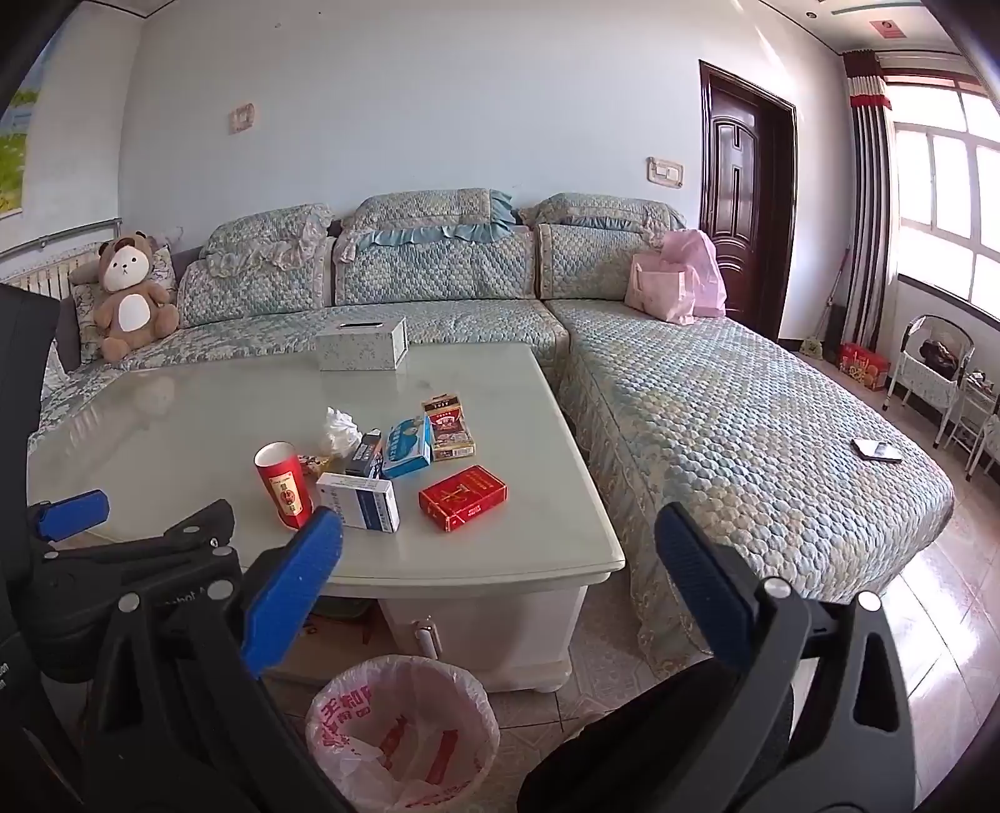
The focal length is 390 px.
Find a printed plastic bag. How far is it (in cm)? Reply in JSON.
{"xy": [390, 723], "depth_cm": 47.0}
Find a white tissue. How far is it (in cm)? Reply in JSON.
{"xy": [342, 436], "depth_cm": 52.2}
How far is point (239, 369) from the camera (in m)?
0.813
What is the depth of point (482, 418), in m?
0.625
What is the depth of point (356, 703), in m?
0.400
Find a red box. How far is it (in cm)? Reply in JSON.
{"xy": [470, 492], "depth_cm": 43.0}
